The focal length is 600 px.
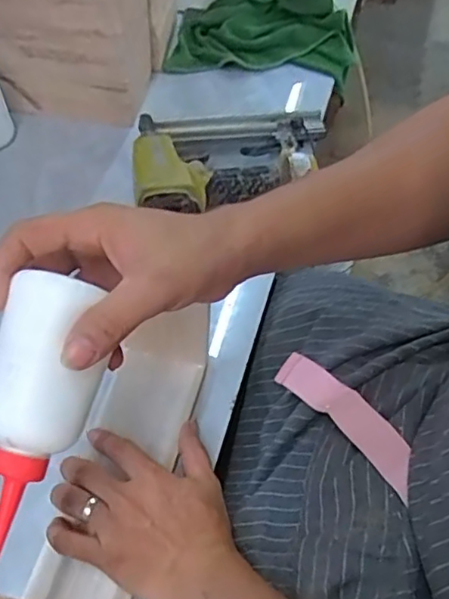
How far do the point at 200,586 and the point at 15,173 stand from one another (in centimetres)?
51.4

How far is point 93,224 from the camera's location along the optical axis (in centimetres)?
34.3

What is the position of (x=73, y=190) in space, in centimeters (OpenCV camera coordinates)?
(-17.3, -12.1, 71.8)

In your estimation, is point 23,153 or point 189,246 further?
point 23,153

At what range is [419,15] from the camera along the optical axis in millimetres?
2531

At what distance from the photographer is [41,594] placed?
40.7cm

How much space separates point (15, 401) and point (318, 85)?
2.096ft

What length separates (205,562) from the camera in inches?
15.46

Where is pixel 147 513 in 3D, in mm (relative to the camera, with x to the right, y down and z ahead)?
(-54, 152, 408)

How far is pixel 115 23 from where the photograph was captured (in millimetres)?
661

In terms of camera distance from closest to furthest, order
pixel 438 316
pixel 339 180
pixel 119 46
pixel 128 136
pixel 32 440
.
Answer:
1. pixel 32 440
2. pixel 339 180
3. pixel 438 316
4. pixel 119 46
5. pixel 128 136

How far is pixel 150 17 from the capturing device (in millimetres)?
770

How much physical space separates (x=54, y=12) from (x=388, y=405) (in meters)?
0.517

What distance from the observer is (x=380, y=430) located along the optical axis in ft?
1.428

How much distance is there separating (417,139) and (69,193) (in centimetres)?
43.1

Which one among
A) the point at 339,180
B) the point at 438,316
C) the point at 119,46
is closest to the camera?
the point at 339,180

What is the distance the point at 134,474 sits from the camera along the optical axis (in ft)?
1.439

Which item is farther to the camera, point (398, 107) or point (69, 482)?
point (398, 107)

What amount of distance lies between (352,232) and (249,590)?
0.794 feet

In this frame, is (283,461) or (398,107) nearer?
(283,461)

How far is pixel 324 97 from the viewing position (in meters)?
0.805

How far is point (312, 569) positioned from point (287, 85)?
0.626m

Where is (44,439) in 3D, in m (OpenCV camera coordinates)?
(-0.096, 0.075, 0.316)
